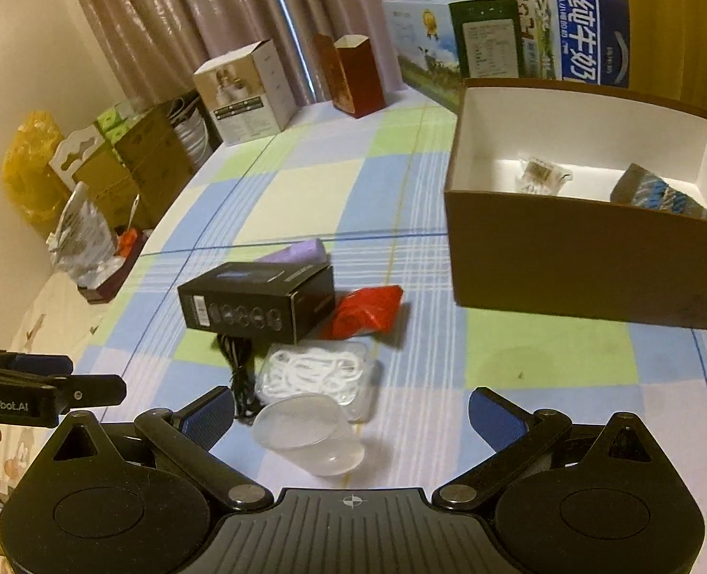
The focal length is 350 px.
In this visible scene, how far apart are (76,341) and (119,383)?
1040 mm

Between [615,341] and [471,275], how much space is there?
0.462 ft

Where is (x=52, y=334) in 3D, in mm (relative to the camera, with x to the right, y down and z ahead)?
(-1113, 160, 976)

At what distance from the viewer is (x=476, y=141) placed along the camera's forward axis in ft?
1.39

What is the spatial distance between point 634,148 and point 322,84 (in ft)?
4.50

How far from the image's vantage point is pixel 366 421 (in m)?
0.26

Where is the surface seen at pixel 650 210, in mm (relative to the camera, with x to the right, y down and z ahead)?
(188, -51, 167)

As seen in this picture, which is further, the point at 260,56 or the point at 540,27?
the point at 260,56

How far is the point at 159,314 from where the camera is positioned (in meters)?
0.41

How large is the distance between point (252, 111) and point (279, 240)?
36.4 centimetres

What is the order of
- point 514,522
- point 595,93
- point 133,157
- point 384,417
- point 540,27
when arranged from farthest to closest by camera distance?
point 133,157, point 540,27, point 595,93, point 384,417, point 514,522

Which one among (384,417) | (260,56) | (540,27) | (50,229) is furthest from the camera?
(50,229)

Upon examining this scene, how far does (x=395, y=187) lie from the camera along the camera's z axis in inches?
17.63

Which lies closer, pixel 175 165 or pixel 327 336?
pixel 327 336

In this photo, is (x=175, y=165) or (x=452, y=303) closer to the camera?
(x=452, y=303)

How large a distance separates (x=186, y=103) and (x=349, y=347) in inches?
63.10

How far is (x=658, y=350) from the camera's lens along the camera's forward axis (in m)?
0.22

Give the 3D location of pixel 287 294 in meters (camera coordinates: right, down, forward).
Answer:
(-0.049, 0.005, 0.266)

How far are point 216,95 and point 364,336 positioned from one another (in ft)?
1.93

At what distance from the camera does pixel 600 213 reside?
0.610 ft

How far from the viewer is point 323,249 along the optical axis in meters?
0.38

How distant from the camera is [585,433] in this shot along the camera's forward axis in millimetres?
73

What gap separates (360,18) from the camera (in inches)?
46.31
